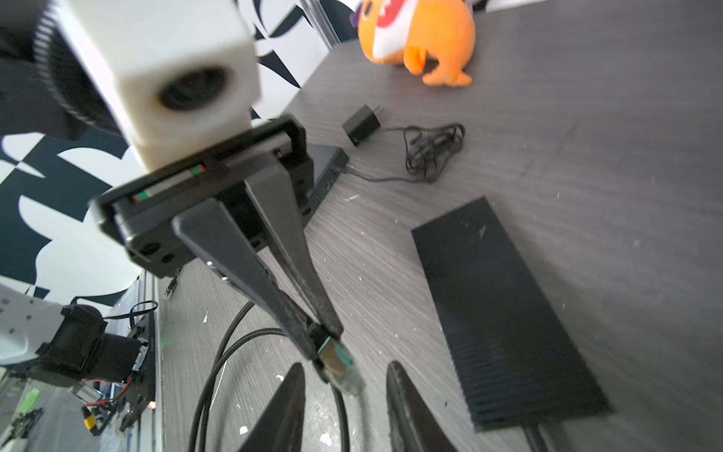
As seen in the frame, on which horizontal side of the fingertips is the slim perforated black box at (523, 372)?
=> right
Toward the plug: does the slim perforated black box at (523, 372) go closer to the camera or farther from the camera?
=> farther
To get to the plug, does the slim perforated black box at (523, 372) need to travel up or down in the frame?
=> up
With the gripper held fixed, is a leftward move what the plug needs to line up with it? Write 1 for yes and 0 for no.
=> 1
